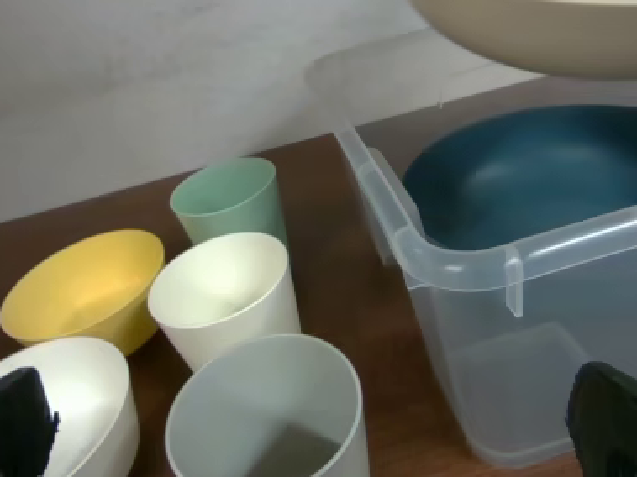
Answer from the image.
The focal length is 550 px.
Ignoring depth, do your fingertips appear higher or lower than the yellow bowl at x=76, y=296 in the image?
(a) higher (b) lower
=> b
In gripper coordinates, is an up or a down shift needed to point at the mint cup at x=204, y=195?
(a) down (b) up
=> a
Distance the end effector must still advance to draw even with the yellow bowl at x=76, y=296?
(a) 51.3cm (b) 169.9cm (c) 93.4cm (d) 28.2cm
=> d
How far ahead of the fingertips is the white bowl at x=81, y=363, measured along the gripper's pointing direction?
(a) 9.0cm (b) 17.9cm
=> b
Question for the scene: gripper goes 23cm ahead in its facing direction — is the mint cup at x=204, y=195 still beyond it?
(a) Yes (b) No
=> a
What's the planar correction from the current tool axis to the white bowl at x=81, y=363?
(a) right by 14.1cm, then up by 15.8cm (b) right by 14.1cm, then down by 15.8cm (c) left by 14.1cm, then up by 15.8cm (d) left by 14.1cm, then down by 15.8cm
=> d
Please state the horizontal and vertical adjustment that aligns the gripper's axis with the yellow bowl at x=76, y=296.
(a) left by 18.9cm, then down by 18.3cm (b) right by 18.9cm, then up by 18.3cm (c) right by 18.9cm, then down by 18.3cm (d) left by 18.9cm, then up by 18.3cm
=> a
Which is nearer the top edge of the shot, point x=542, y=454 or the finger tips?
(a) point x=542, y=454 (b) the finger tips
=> b
